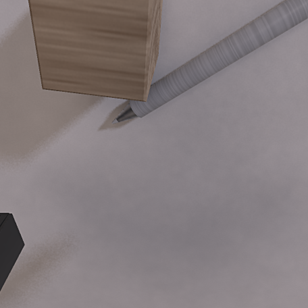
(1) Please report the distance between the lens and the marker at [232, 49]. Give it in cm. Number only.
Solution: 13.5
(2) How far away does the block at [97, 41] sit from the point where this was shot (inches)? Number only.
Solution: 3.9
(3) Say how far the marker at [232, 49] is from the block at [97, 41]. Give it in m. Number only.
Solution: 0.065
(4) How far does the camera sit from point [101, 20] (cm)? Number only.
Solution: 9.5
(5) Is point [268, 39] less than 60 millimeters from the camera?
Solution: no
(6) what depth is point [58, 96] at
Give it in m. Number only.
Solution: 0.171
